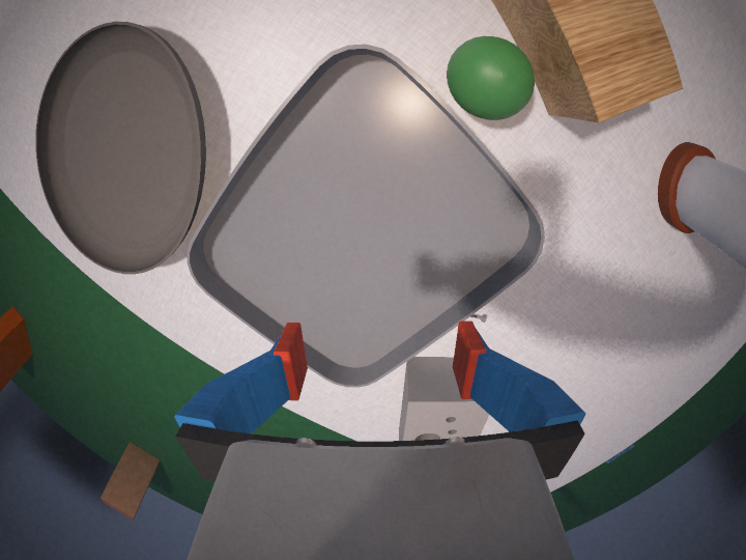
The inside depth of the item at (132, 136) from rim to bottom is 1 inch.
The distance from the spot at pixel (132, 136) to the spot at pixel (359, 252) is 9 inches.
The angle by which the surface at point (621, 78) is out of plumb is 90°.
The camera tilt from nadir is 31°.
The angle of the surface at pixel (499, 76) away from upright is 83°.
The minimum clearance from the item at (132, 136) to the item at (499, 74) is 7 inches.
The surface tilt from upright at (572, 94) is 0°.
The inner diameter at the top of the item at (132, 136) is 9 inches.
